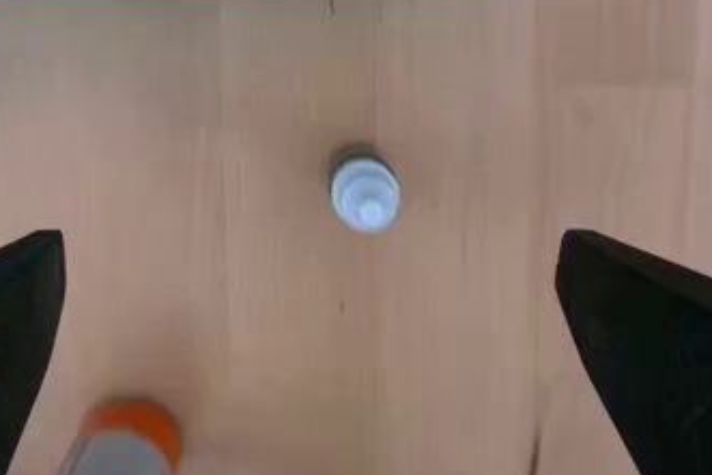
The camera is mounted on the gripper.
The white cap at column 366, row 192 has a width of 17mm.
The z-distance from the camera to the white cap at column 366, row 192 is 178mm.
